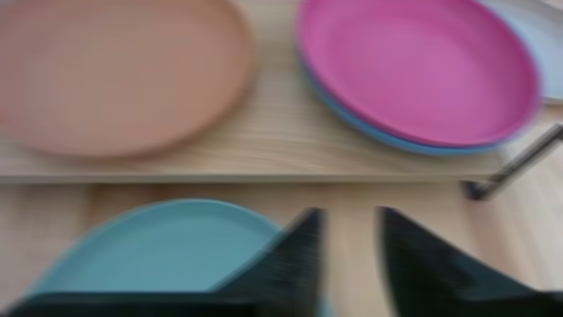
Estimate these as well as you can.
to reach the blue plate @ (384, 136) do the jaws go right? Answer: Yes
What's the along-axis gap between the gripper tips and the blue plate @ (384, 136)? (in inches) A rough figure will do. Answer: 5
